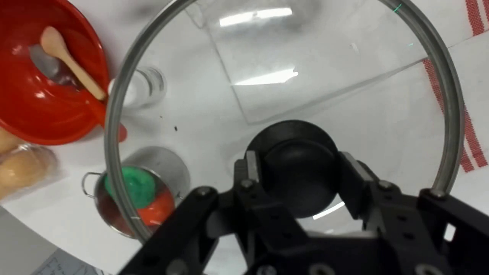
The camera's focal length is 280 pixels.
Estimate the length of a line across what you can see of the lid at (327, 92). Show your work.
Actual size ~ 24.5 cm
Edge pixels: (106, 129), (455, 72)
Size in the image = sqrt((455 - 106)**2 + (129 - 72)**2) = 354 px
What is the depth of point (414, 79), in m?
0.31
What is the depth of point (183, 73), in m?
0.33
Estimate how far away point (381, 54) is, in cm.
30.2
